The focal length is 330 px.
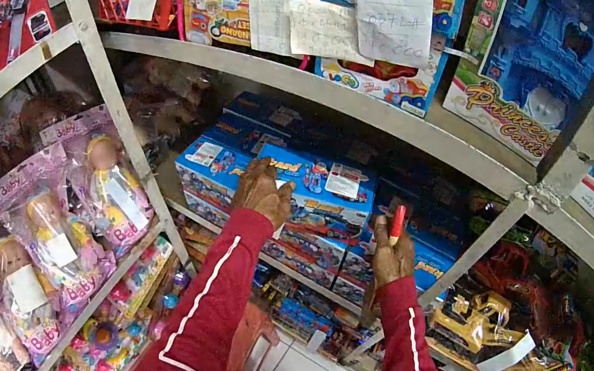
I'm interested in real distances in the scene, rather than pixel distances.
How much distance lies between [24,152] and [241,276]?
2.975ft

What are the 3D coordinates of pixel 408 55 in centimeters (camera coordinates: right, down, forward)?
(12.0, -14.0, 31.1)

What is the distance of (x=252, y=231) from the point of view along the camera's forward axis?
1.304ft

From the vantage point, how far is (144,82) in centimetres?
105.3

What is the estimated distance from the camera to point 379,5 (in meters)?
0.281

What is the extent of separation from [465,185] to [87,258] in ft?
3.092

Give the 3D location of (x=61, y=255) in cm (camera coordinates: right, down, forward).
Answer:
(-55.6, 14.8, 60.9)

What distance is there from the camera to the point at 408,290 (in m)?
0.400

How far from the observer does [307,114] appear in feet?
2.760

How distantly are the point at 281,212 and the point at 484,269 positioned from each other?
0.560m

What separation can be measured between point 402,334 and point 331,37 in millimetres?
371

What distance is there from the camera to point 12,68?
1.002 feet

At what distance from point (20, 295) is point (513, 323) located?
117.8 centimetres

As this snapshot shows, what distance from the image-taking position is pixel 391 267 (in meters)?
0.412

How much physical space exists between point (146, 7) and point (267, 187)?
0.306 m

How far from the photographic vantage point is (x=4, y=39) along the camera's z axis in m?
0.276

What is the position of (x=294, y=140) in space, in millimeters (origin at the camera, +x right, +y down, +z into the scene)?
(-5, -107, 765)

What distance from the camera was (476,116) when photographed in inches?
14.96
